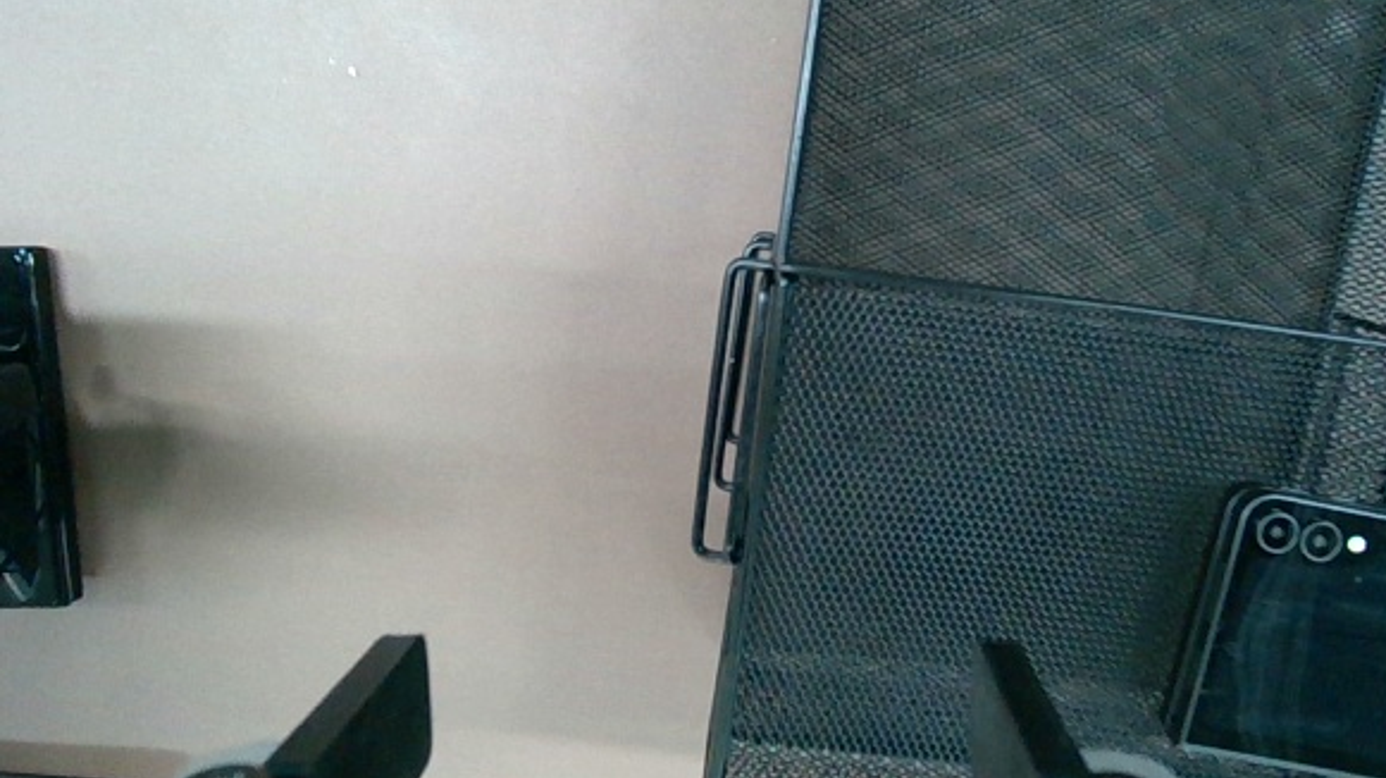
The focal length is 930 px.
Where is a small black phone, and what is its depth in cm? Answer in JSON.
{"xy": [1327, 612], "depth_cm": 26.6}
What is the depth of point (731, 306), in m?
0.269
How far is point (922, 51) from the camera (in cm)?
37.9
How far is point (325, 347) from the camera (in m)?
0.396
